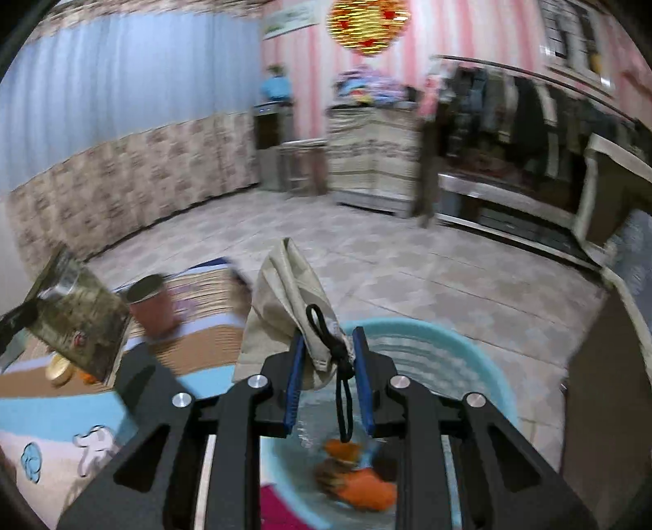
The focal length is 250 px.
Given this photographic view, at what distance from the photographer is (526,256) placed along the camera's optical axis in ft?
4.583

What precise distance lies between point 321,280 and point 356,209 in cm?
108.2

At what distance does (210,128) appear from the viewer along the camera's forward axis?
2.221 meters

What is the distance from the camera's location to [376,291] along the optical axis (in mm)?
1162

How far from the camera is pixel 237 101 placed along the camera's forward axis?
91.21 inches

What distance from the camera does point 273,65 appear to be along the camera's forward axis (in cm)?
219.3

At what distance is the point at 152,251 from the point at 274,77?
225.2cm

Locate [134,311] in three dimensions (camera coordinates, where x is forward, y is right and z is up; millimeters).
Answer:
(259, -252, -60)

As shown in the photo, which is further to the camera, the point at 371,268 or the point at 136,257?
the point at 136,257

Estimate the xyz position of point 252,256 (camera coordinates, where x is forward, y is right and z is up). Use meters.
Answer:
(1.480, -0.443, 0.051)

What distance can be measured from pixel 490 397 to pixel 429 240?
151.8 cm

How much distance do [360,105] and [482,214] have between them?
1240 millimetres

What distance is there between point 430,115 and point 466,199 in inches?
26.54

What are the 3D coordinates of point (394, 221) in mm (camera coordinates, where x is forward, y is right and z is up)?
(1892, 531, 336)

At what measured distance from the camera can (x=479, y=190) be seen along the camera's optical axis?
1.535 m

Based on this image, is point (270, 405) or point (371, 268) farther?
point (371, 268)

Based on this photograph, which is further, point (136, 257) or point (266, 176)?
point (266, 176)

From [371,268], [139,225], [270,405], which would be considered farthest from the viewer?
[139,225]

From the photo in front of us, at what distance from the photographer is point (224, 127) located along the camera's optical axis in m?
2.336

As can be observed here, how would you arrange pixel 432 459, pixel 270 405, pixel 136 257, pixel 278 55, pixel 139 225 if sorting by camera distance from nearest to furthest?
pixel 432 459, pixel 270 405, pixel 136 257, pixel 139 225, pixel 278 55

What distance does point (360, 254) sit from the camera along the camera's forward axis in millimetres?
1465

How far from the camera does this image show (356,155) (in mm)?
1879

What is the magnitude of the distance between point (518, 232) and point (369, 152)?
1.305 metres
